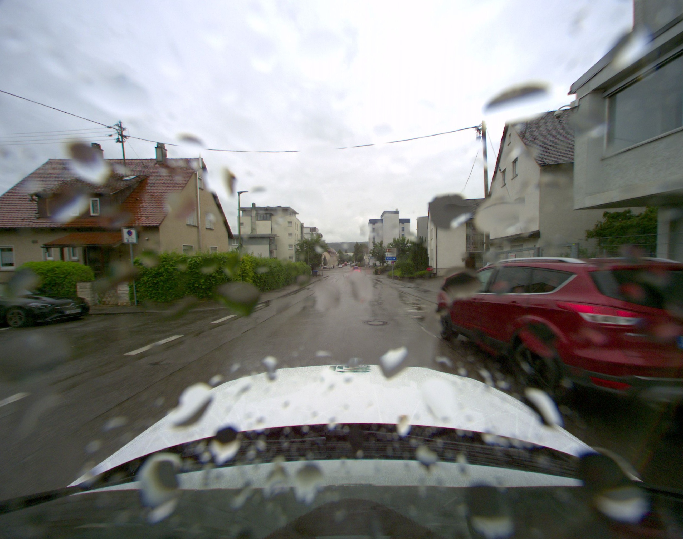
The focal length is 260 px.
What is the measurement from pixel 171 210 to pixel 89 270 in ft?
16.5

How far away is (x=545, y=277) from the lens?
2911 millimetres

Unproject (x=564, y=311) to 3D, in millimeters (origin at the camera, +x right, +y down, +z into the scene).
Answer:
(2285, 447, 2677)

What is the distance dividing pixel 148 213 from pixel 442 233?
28.1m

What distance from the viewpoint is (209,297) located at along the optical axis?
1257cm

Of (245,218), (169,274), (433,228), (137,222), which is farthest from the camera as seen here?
(245,218)

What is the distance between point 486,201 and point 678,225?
19.5 feet

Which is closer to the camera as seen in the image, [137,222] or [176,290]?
[176,290]

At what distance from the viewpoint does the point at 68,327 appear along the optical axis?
800cm

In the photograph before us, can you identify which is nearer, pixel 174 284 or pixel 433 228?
pixel 174 284

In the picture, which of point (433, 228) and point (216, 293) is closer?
point (216, 293)

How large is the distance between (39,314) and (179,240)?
27.7ft

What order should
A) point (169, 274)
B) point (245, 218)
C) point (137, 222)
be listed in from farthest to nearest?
point (245, 218) → point (137, 222) → point (169, 274)

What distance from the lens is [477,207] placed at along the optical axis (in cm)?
3186

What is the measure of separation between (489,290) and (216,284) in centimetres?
1232

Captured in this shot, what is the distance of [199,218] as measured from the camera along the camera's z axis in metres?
18.2

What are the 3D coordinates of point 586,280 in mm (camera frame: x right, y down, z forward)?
(2456, 122, 2612)

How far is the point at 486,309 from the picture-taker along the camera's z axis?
13.3 feet

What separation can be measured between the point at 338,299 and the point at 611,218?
1385 centimetres

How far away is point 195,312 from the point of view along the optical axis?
12.0 meters

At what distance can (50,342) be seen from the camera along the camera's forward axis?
6320mm

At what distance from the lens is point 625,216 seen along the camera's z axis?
38.7 feet

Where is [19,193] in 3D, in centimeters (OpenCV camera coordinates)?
(-2006, -452, 1568)
